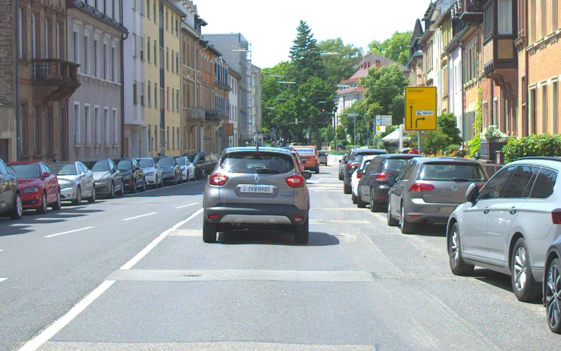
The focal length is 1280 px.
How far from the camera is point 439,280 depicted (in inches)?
586

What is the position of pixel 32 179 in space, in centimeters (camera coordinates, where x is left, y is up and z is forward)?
(642, -11, 3304)

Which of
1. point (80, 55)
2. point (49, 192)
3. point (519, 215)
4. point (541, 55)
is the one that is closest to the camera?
point (519, 215)

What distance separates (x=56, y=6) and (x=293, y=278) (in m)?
40.1

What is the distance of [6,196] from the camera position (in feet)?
94.7

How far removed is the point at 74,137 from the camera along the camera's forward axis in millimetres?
56930

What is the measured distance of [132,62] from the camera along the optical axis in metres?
70.5

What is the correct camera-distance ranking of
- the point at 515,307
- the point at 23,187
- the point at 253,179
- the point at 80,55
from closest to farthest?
1. the point at 515,307
2. the point at 253,179
3. the point at 23,187
4. the point at 80,55

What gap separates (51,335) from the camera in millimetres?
10253

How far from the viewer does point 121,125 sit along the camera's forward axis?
220 ft

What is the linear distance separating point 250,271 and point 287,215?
188 inches

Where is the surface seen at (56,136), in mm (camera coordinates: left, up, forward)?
(9250, 1575, 52689)

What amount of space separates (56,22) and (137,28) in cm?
1780

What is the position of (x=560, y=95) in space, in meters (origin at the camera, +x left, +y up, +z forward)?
(-8.67, 2.45, 39.76)

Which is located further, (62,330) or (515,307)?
(515,307)

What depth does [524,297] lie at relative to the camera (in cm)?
1314

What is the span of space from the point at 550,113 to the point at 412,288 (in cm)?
2900

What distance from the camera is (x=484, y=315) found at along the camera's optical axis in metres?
11.7

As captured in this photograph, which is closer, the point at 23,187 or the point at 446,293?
the point at 446,293

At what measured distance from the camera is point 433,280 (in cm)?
1478

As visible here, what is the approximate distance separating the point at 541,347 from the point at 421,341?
94 centimetres

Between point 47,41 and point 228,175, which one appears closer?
point 228,175

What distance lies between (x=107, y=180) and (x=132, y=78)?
26.1m
